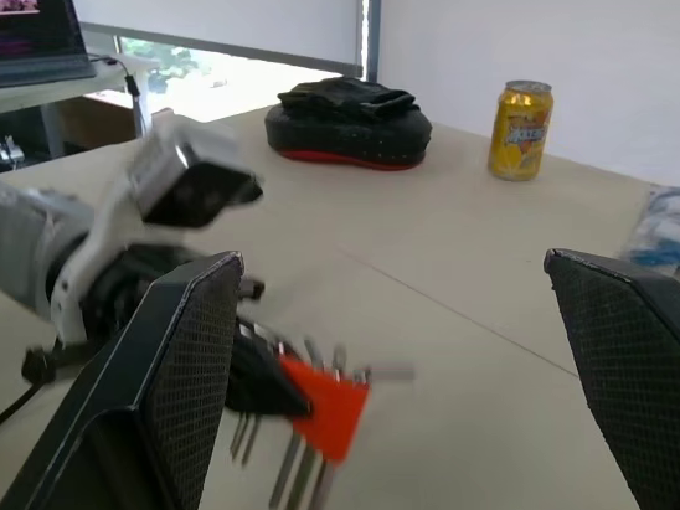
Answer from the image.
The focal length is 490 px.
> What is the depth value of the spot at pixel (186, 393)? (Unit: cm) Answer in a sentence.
The camera is separated from the spot at pixel (186, 393) by 7.0 cm.
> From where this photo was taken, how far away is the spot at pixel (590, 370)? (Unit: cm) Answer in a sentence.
Seen from the camera, the spot at pixel (590, 370) lies at a depth of 8.7 cm.
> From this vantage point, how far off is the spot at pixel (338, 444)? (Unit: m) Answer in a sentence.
The spot at pixel (338, 444) appears at a camera distance of 0.202 m.
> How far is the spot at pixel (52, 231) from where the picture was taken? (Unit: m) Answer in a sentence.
Looking through the camera, the spot at pixel (52, 231) is about 0.261 m away.
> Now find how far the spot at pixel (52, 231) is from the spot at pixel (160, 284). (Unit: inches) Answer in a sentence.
The vector from the spot at pixel (160, 284) to the spot at pixel (52, 231) has a length of 8.9 in.
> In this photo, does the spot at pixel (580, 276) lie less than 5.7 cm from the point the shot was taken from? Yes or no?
no
